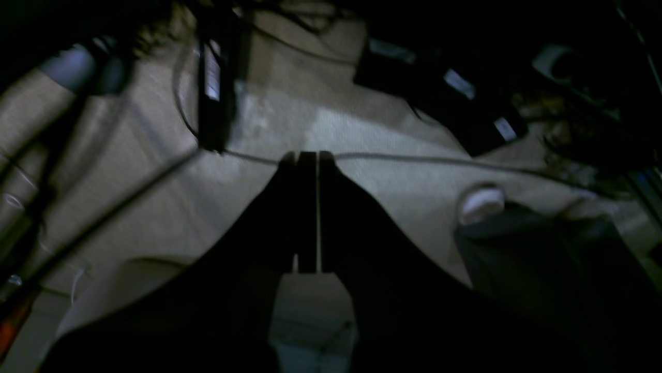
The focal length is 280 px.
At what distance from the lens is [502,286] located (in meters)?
0.648

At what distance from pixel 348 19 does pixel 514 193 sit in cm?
57.4

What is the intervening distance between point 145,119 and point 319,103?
1.226 ft

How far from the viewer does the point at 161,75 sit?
538 millimetres

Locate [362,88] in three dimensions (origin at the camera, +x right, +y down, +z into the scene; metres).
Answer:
(0.061, -0.191, 0.551)

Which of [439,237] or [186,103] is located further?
[439,237]

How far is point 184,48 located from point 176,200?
41.0 centimetres

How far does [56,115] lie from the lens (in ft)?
1.947

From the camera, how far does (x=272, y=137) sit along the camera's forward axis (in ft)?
2.055

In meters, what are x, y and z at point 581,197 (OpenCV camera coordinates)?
(0.633, 0.026, 0.709)

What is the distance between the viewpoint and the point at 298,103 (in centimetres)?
57.4

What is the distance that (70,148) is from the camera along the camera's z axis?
65.1cm

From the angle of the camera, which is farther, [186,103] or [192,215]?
[192,215]

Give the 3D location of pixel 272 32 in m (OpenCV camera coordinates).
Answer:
(-0.102, -0.266, 0.490)

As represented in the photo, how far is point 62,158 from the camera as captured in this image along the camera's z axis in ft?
2.204

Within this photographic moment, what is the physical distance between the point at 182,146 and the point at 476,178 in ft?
2.281

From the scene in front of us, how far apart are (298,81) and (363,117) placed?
0.497ft

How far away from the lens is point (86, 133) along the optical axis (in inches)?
24.61

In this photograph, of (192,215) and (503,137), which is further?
(192,215)

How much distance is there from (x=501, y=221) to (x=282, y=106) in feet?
2.031

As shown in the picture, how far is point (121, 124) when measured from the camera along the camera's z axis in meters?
0.609
